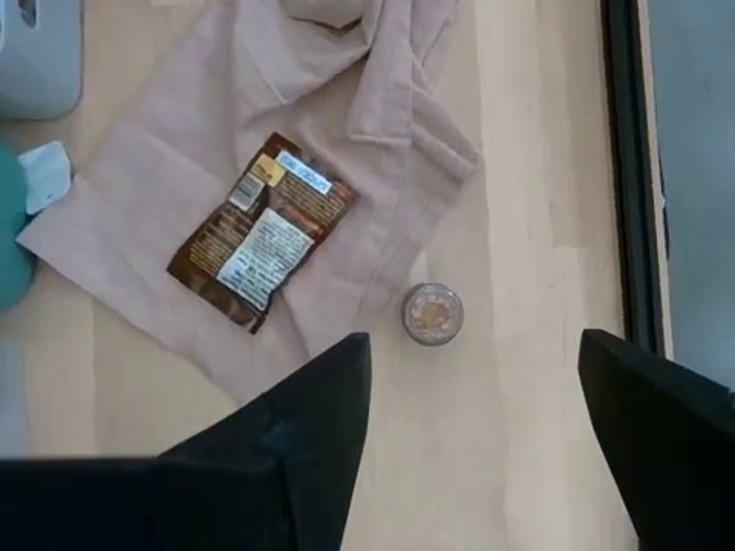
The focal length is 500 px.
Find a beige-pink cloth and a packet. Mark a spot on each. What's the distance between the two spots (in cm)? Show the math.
Beige-pink cloth: pixel (265, 74), depth ≈ 34.2 cm
Packet: pixel (235, 262), depth ≈ 34.3 cm
Offset across the image ≈ 13.2 cm
Depth offset = 34.3 - 34.2 = 0.1 cm
Straight-line distance = √(offset across the image² + depth offset²) = √(13.2² + 0.1²) = 13.2 cm
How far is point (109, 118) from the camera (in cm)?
35.3
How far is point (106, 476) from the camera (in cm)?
3.5
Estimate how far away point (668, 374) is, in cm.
8.2
